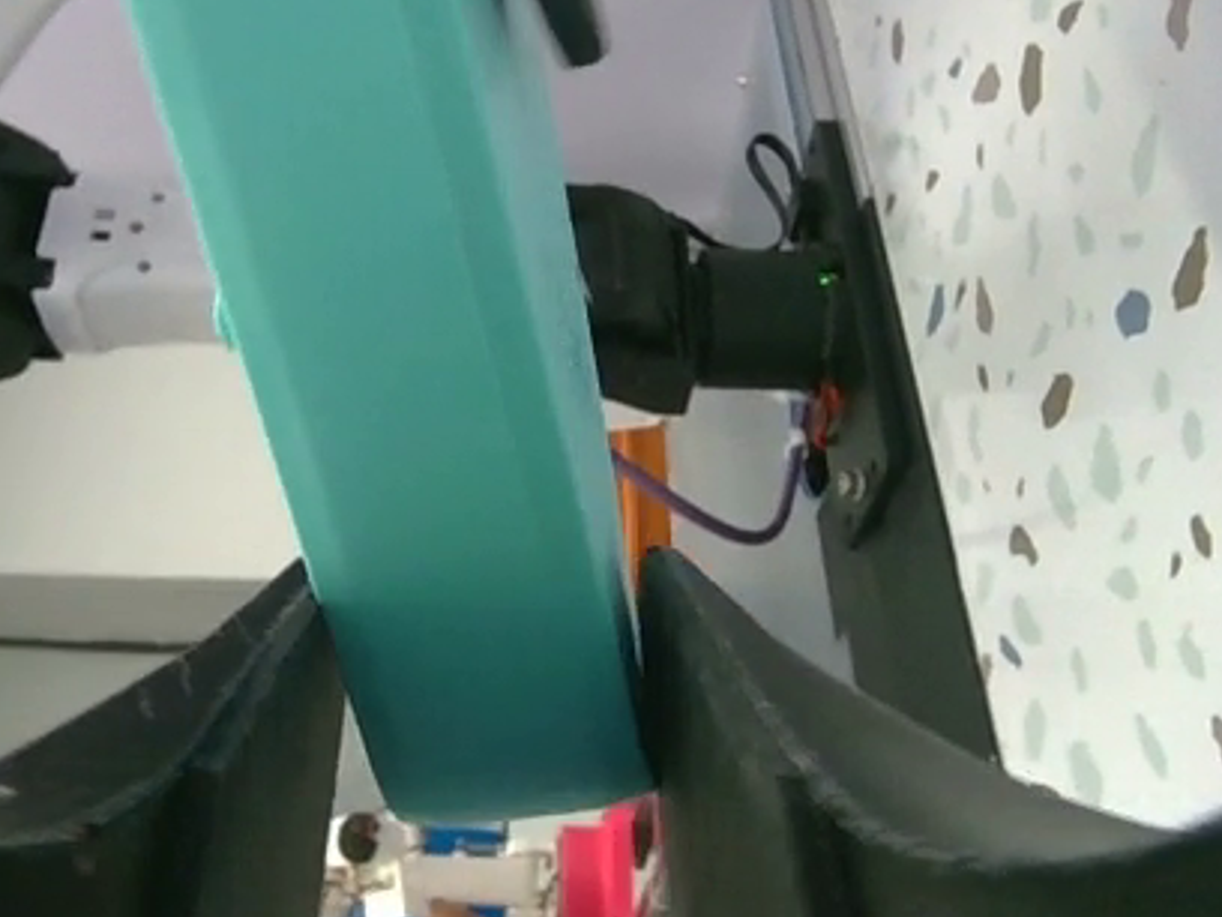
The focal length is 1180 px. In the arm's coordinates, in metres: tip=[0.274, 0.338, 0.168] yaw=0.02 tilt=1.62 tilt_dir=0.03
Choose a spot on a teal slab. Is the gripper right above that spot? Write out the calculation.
Teal slab: at (348, 97)
Where the gripper would land: right of the picture
Offset right in the picture: about 0.009 m, ignoring height (the point only appears left of the landing spot because of the viewpoint)
Offset up in the picture: about -0.064 m
Picture right, in the arm's axes = (cos(yaw), sin(yaw)) = (cos(0.02), sin(0.02)) = (1.000, 0.020)
Picture up, in the arm's axes = (-sin(yaw), cos(yaw)) = (-0.020, 1.000)
Move = offset right * picture right + offset up * picture up = 0.009 * (1.000, 0.020) + (-0.064) * (-0.020, 1.000) = (0.010, -0.064) m
Goal = tip + move = (0.274, 0.338) + (0.010, -0.064) = (0.284, 0.274) m
Length of the move = sqrt(0.010^2 + (-0.064)^2) = 0.065 m
Lined up (within 0.02 m)? 0.065 >= 0.02, so no
